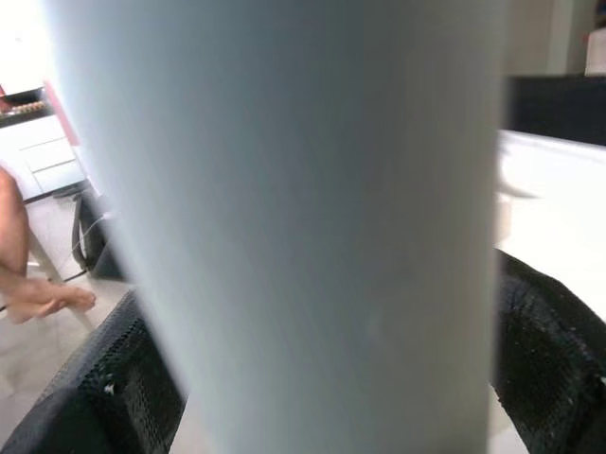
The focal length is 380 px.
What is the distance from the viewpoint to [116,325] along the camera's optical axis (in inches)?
2.54

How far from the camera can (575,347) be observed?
0.191ft

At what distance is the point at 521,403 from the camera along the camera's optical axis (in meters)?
0.069

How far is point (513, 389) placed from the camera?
71 millimetres

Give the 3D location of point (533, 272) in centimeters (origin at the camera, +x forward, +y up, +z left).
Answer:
(6.6, -0.8, -3.9)

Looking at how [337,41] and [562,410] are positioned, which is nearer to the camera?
[337,41]

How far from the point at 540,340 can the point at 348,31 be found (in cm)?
5.8

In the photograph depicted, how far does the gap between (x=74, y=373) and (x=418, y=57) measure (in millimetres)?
63

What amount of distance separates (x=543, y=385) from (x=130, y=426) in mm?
68

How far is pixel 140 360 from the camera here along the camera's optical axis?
0.063 m

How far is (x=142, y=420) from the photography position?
0.213 feet

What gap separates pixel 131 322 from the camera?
0.065 meters

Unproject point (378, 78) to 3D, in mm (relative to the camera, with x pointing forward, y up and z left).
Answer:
(41, 16, -8)

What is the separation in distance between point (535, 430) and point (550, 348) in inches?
0.61

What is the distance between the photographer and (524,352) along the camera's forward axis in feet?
0.224

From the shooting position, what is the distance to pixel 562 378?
0.197ft

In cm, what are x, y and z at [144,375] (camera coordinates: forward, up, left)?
(6.3, -2.4, 2.6)
